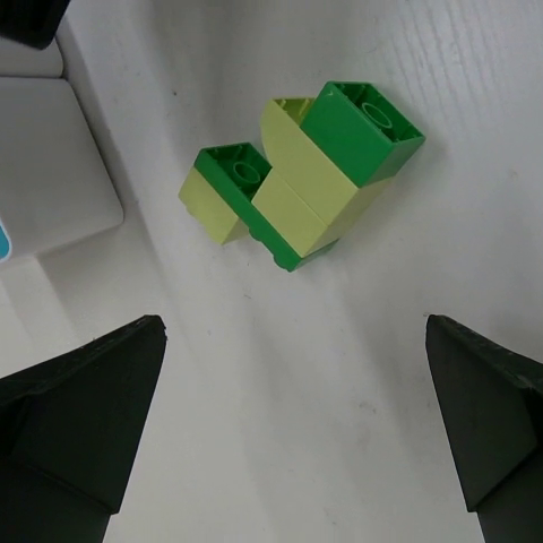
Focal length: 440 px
If a tracker's offset is estimated x minus true x (rightward positive), and it put the estimate on the green brick located at [356, 127] when the truth was the pale yellow-green lego located at [200, 198], is the offset positive or negative?
Answer: positive
If the gripper were directly over the pale yellow-green lego located at [200, 198] but should be over the green brick located at [356, 127], which way should it shift to correct the error, left or right?
Answer: right
